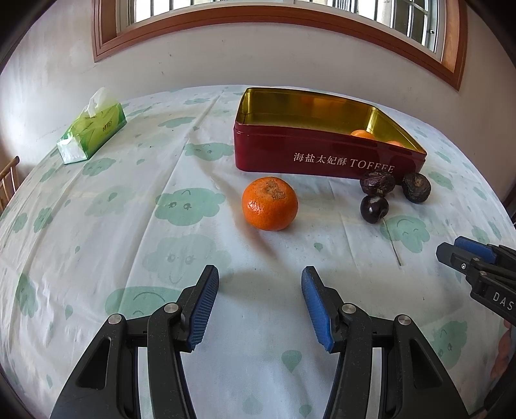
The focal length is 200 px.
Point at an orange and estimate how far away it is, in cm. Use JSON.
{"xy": [269, 201], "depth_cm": 13.4}
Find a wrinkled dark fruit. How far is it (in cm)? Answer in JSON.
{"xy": [373, 207], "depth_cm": 15.1}
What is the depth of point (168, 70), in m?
0.505
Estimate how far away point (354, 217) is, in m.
0.166
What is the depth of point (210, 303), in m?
0.101
